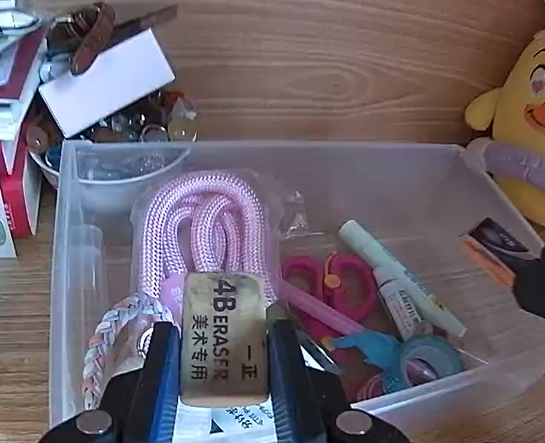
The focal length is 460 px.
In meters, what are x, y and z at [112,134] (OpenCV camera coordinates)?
(-0.094, -0.052, 0.257)

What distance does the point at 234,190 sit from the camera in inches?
9.29

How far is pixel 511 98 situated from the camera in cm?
36.6

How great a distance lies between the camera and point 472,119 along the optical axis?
1.361 feet

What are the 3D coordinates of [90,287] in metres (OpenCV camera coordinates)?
(-0.096, 0.035, 0.227)

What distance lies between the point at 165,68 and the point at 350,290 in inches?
6.69

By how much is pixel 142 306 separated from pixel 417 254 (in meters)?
0.21

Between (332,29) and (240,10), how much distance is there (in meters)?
0.08

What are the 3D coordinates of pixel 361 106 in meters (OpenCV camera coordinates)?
(0.080, -0.101, 0.391)

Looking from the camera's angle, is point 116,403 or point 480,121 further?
point 480,121

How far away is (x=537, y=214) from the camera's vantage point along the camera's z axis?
35.0cm

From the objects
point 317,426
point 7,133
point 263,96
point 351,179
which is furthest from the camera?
point 263,96

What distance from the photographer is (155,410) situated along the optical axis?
0.08m

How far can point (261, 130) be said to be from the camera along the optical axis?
374 mm

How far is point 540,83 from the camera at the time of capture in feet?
1.09

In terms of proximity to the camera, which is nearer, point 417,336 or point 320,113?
point 417,336

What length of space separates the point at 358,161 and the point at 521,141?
0.579 feet

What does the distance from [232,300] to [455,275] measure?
235 mm

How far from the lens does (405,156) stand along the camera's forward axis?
11.30 inches

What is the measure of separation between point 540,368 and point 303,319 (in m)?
0.13

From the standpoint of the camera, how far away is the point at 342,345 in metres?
0.23

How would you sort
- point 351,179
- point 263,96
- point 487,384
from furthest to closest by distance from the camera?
point 263,96, point 351,179, point 487,384
